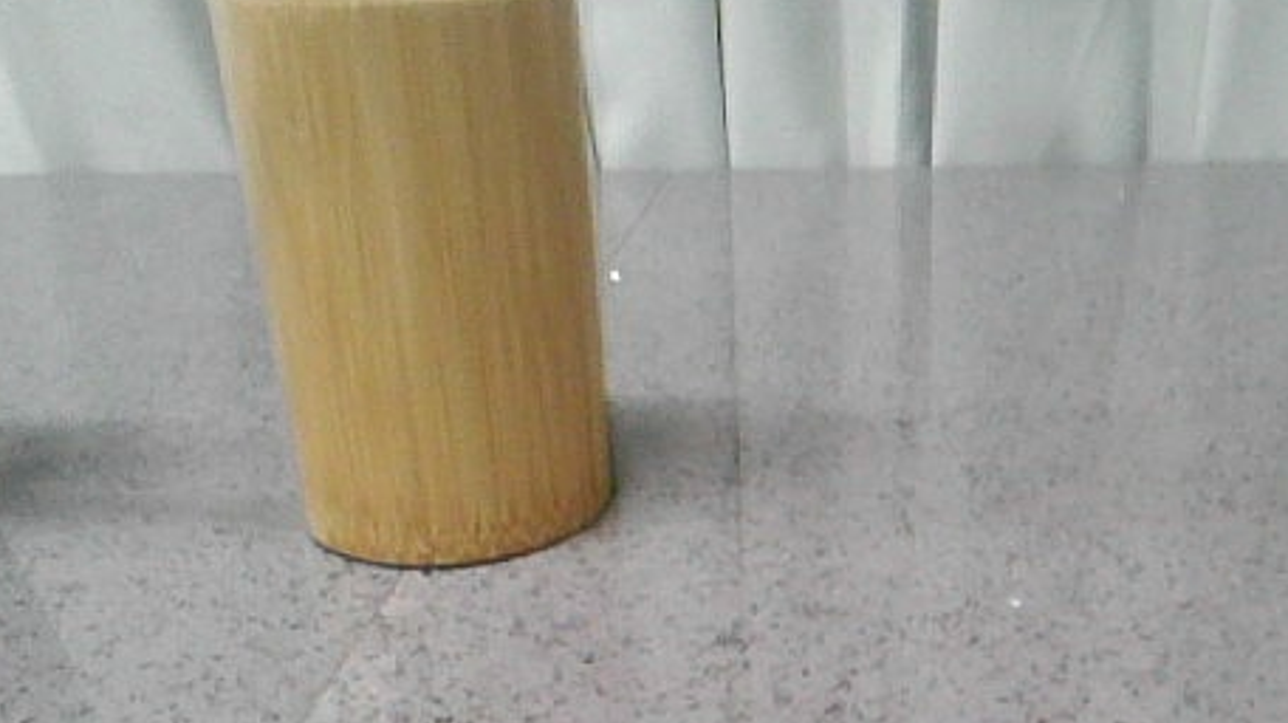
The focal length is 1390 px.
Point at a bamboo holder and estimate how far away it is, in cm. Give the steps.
Pixel: (405, 103)
Edge pixels: (266, 281), (592, 248)
Size in pixels = sqrt((592 - 266)^2 + (281 - 248)^2) = 328 px
Real size ≈ 7.6 cm
Depth = focal length * real size / size in pixels = 1390 * 7.6 / 328 = 32.2 cm
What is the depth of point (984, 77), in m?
0.709
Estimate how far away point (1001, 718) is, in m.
0.279
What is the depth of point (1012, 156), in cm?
73.0
